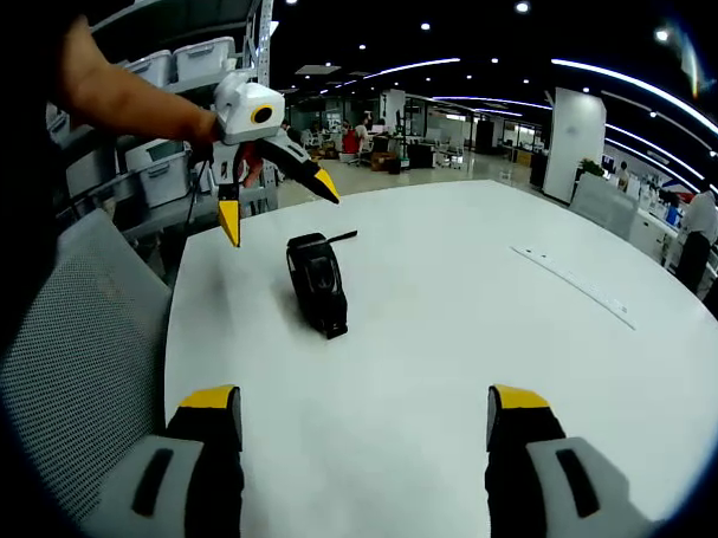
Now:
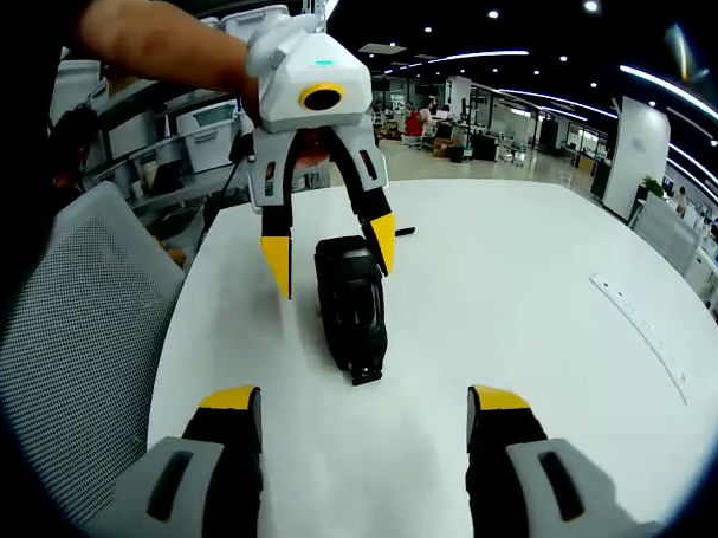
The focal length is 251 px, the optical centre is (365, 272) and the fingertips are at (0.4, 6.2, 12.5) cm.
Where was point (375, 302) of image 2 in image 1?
[334, 273]
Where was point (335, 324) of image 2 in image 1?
[309, 292]
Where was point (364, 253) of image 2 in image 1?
[322, 241]
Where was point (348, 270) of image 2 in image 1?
[312, 252]
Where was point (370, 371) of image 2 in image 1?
[338, 326]
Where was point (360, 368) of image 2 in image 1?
[330, 325]
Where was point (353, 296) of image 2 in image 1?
[319, 268]
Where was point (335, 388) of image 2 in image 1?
[314, 350]
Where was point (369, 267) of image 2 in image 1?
[328, 250]
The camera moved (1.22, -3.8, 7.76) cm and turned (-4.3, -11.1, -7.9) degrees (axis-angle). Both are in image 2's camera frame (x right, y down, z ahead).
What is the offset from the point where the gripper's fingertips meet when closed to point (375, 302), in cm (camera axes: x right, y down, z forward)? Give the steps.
Match in image 1: (334, 273)
Lens distortion: small
Corrected for the turn = (334, 273) rotated by (4.3, 11.1, 7.9) degrees = (384, 253)
Parallax in y = 253 - 302 = -49 px
Pixels from centre = 253 - 272 = -19 px
Depth = (focal length * move down - pixels from centre * move ahead) / parallax = (251 * (-3.8) - (-19) * 7.76) / (-49) = (-953.8 - (-147.44)) / (-49) = -806.36 / (-49) = 16.5 cm
Right of the camera = (x - centre x) * depth / focal length = (375 - 365) * 16.5 / 251 = 0.7 cm
Down from the camera = (y - centre y) * depth / focal length = (302 - 272) * 16.5 / 251 = 2.0 cm
Offset = (right, down, depth) - fingertips = (0.7, 2.0, 16.5) - (0.4, 6.2, 12.5) = (0.3, -4.2, 4.0) cm
Would the fingertips close on that exact spot? no
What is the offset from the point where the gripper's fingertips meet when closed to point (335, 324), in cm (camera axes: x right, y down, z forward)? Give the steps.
Match in image 1: (309, 292)
Lens distortion: small
Corrected for the turn = (309, 292) rotated by (4.3, 11.1, 7.9) degrees = (358, 268)
Parallax in y = 268 - 324 = -56 px
Pixels from centre = 268 - 272 = -4 px
Depth = (focal length * move down - pixels from centre * move ahead) / parallax = (251 * (-3.8) - (-4) * 7.76) / (-56) = (-953.8 - (-31.04)) / (-56) = -922.76 / (-56) = 16.5 cm
Right of the camera = (x - centre x) * depth / focal length = (335 - 365) * 16.5 / 251 = -2.0 cm
Down from the camera = (y - centre y) * depth / focal length = (324 - 272) * 16.5 / 251 = 3.4 cm
Offset = (right, down, depth) - fingertips = (-2.0, 3.4, 16.5) - (0.4, 6.2, 12.5) = (-2.4, -2.8, 4.0) cm
Would the fingertips close on that exact spot? no
